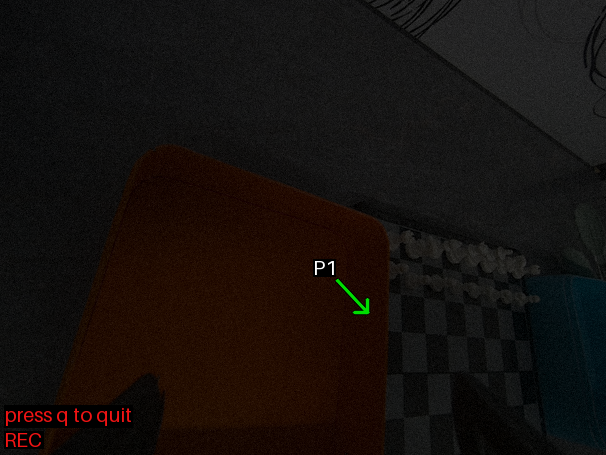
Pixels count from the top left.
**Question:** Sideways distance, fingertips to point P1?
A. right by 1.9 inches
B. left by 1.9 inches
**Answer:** A

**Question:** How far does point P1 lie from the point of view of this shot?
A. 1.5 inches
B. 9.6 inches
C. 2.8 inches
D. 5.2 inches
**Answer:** B

